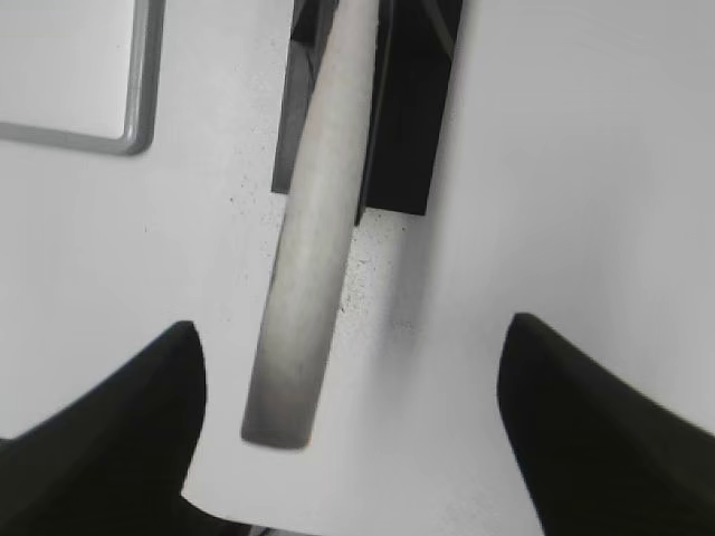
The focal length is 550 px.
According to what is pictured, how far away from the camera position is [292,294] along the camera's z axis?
0.137 meters

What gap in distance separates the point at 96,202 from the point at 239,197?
0.074m

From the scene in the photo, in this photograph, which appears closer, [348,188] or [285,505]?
[348,188]

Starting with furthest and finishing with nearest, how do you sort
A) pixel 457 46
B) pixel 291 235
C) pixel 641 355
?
pixel 641 355, pixel 457 46, pixel 291 235

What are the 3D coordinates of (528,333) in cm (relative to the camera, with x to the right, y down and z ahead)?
(3.3, 1.7, 10.8)

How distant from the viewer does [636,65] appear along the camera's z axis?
262mm

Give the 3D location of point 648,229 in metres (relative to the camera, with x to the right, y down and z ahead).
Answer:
(0.144, -0.009, 0.276)

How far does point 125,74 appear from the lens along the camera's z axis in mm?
268

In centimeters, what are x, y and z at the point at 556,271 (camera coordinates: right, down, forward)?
(10.1, 1.3, 28.2)

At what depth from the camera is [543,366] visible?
101 mm

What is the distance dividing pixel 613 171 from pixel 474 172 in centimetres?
6.8

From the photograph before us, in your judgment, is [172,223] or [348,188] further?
[172,223]

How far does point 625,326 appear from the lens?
0.285m

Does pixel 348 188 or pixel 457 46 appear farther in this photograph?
pixel 457 46

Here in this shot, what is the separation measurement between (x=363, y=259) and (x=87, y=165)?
148 mm

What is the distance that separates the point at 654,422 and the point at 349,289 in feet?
0.700

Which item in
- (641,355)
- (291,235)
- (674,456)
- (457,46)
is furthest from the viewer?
(641,355)

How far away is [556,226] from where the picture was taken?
0.278 m

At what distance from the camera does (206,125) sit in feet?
0.903

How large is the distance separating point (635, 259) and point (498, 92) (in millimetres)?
109

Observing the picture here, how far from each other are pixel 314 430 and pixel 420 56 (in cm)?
20.2

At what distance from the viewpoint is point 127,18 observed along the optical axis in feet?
0.862

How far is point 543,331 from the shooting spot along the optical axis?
0.355ft
